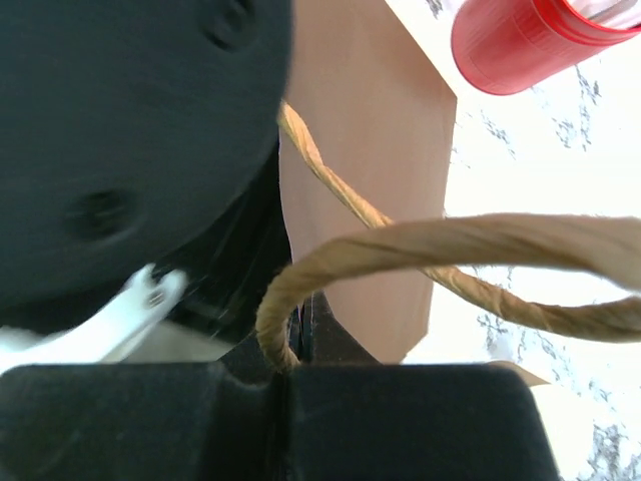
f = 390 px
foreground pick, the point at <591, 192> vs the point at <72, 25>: The point at <72, 25>
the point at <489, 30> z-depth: 12.5 inches
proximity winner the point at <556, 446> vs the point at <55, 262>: The point at <55, 262>
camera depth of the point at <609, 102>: 15.7 inches
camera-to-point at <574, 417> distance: 13.3 inches
